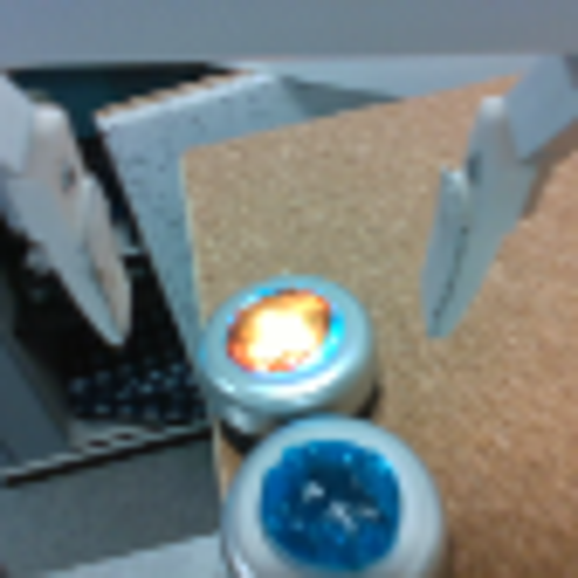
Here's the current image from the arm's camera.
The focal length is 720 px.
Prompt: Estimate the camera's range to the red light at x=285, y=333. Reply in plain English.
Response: 26.7 centimeters or so.

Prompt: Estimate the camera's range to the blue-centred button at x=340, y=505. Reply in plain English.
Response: 21.4 centimeters or so.

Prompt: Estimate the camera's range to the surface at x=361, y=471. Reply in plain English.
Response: 22.0 centimeters or so.

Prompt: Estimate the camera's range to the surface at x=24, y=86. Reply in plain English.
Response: 143.1 centimeters or so.

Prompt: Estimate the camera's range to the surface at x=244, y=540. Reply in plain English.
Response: 21.8 centimeters or so.

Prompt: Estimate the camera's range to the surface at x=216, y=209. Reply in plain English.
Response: 39.9 centimeters or so.

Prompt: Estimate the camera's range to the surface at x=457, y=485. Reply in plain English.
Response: About 25.9 centimeters.

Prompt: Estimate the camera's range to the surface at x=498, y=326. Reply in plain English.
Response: 30.8 centimeters or so.

